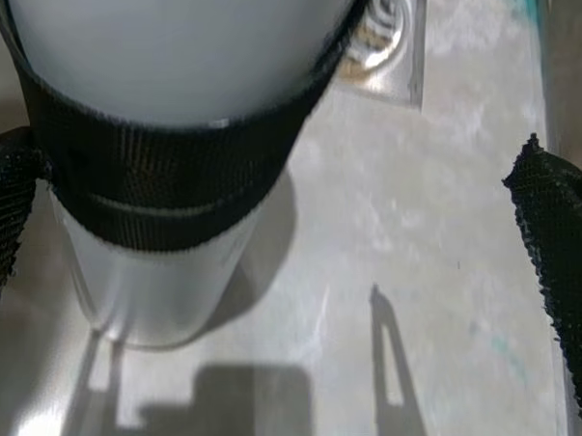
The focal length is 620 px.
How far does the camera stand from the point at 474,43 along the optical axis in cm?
35.7

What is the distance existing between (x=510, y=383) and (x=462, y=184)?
97 millimetres

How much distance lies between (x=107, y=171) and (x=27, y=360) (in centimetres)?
17.2

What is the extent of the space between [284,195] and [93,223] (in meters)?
0.175

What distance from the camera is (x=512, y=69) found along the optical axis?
358 mm

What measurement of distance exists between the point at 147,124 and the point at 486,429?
0.237 m

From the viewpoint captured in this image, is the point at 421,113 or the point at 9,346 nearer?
the point at 9,346

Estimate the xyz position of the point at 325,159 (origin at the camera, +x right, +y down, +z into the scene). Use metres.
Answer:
(0.016, -0.029, 0.310)

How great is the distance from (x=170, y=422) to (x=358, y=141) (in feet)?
0.531

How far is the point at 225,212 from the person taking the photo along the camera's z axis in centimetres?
12.9

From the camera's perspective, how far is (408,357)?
0.283m

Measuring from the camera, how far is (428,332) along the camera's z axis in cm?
29.0

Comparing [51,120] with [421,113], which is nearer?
[51,120]

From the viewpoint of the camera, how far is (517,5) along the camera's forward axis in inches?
14.79

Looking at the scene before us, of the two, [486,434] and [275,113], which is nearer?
[275,113]

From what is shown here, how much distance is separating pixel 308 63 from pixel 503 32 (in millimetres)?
305

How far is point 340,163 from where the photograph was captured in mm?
311

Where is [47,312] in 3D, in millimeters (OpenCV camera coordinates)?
(-103, 40, 254)

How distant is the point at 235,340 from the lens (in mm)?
268

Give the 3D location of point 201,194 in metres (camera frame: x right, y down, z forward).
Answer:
(-0.017, -0.004, 0.114)

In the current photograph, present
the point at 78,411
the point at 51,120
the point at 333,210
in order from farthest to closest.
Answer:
the point at 333,210
the point at 78,411
the point at 51,120

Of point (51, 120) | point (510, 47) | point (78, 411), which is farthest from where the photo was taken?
point (510, 47)

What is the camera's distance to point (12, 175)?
10.1 centimetres
